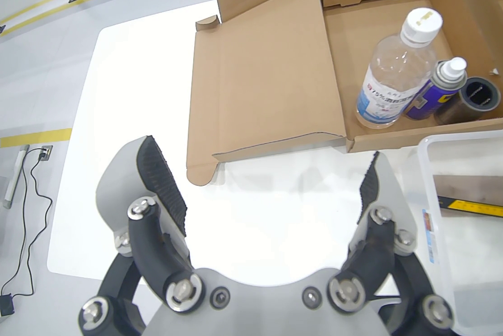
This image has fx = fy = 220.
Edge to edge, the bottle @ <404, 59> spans 6 centimeters.
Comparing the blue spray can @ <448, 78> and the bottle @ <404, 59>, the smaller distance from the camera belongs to the bottle.
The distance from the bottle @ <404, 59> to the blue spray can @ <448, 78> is 8 centimeters.
